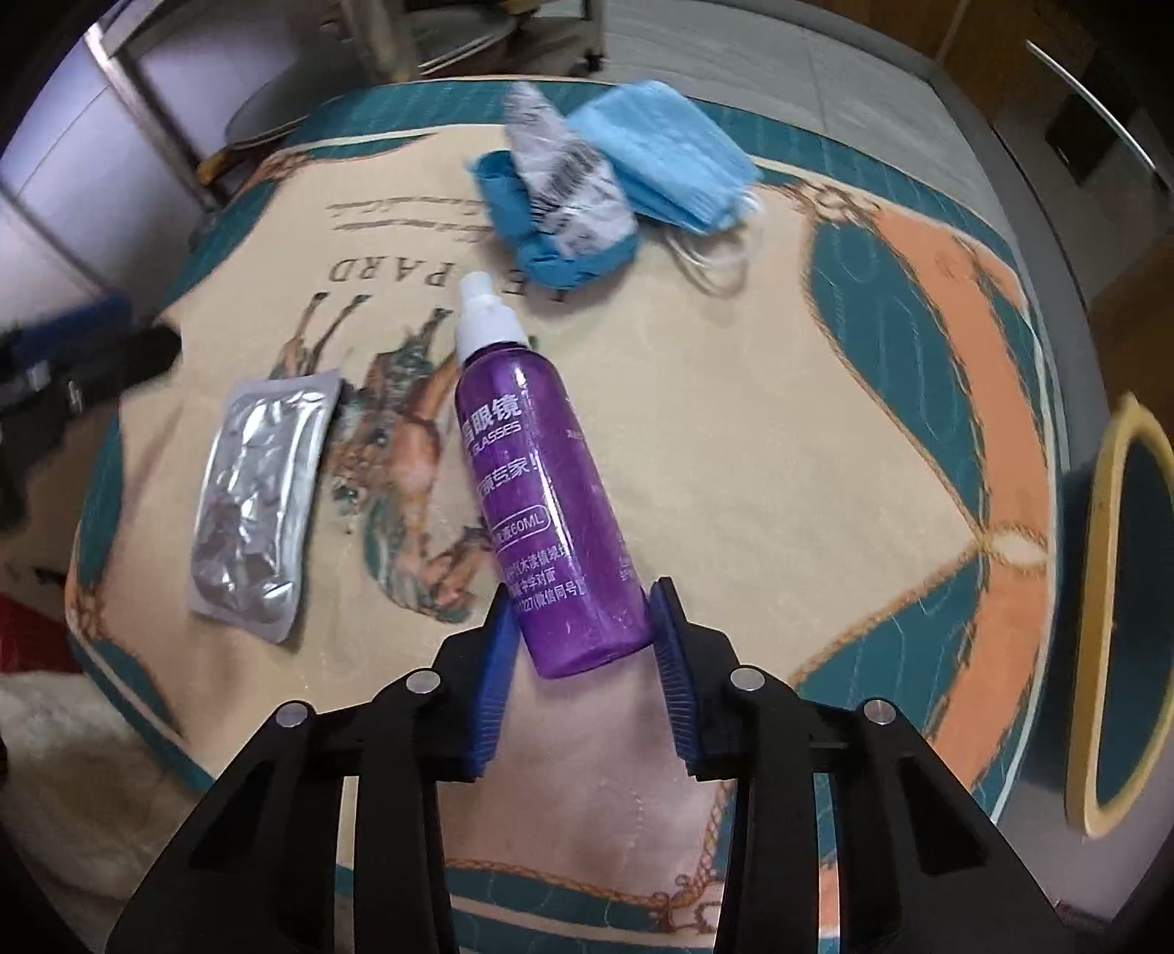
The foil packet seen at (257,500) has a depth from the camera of 12 centimetres.
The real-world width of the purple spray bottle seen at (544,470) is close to 3 centimetres.
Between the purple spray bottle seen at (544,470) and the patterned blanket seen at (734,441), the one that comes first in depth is the purple spray bottle.
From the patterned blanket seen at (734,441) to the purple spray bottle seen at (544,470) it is 7 centimetres.
